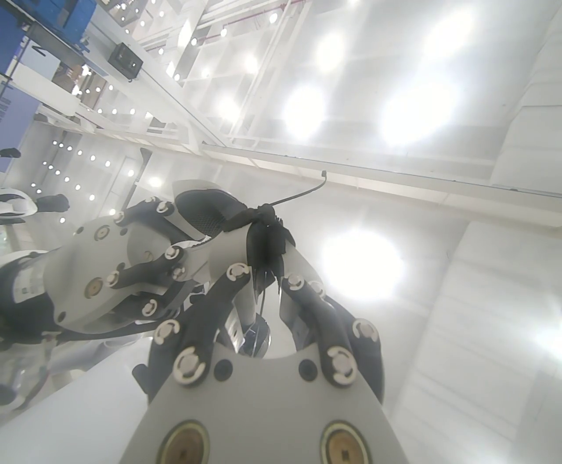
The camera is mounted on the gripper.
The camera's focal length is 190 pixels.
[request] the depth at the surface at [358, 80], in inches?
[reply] 113.5 inches
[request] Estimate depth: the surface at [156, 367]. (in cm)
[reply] 7.2 centimetres
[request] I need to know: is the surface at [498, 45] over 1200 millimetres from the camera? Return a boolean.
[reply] true
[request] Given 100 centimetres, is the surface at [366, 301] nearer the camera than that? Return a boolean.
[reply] false
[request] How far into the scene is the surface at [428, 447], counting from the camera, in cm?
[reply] 144.9 centimetres
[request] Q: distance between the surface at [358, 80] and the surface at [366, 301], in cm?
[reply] 308.7 centimetres
